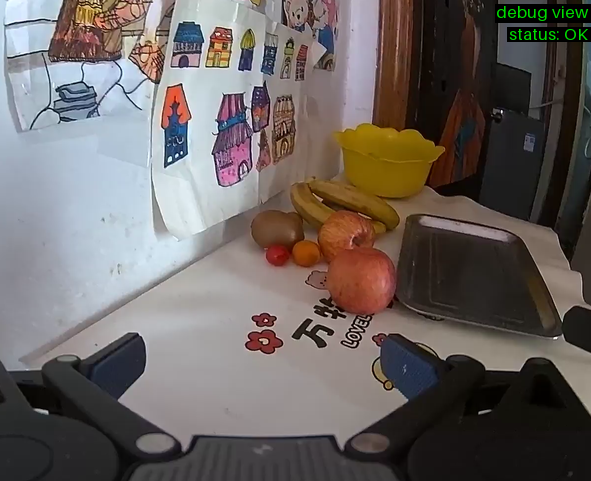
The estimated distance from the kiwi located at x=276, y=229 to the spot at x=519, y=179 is 1930 millimetres.
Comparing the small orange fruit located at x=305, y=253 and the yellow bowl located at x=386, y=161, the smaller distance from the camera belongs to the small orange fruit.
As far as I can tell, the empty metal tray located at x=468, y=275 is 437 millimetres from the camera.
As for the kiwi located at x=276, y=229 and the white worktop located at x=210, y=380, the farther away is the kiwi.
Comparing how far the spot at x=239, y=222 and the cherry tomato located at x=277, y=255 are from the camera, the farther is the spot at x=239, y=222.
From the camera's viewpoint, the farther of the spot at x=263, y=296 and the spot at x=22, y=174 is the spot at x=263, y=296.
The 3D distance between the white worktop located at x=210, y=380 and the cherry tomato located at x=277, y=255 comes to 193 millimetres.
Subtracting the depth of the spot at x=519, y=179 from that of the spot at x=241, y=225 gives -1314 millimetres.
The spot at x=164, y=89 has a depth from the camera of 304 millimetres.
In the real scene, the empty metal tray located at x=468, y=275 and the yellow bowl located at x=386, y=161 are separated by 264 millimetres, point to point.
